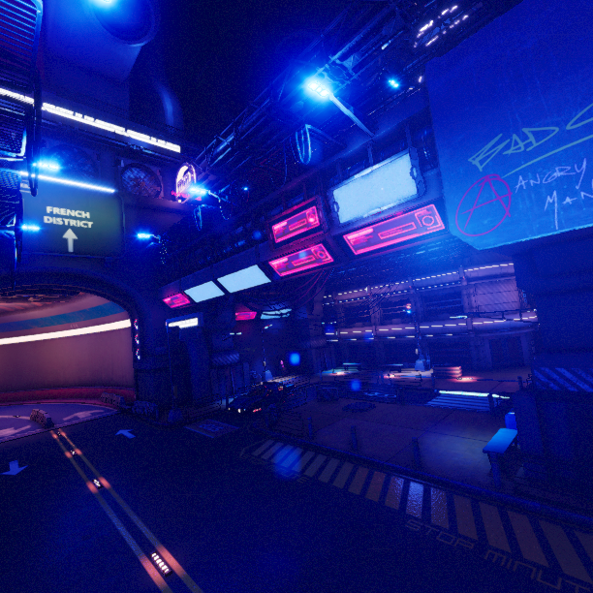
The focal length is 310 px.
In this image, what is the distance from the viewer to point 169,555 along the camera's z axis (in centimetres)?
867

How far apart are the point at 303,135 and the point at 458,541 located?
13.3 meters

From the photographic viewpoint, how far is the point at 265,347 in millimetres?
36105

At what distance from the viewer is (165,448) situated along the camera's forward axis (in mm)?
17318

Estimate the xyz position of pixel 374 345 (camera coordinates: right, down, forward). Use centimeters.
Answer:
(891, 560, 3517)

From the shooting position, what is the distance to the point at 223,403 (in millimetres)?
25786

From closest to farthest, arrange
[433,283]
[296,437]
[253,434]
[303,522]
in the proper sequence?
[303,522] → [296,437] → [253,434] → [433,283]

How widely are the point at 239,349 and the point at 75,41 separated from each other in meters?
35.6

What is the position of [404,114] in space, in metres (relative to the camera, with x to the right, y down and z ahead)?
(3.66, -6.12, 10.50)

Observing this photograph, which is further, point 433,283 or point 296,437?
point 433,283

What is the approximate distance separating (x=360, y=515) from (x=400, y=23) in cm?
2307

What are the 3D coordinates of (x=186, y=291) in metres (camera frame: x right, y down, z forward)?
(-8.38, -0.39, 23.76)

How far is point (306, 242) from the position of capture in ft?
46.5

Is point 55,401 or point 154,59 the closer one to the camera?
point 55,401

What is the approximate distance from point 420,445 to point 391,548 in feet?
20.6

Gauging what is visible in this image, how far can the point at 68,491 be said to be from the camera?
13.3m

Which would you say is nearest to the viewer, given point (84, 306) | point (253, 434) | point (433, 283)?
point (253, 434)

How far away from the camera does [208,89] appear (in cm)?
4856

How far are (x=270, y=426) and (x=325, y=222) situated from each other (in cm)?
1240

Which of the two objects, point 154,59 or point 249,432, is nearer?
point 249,432

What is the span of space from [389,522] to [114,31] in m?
39.3

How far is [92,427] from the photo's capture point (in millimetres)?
23526

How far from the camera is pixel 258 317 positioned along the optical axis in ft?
117
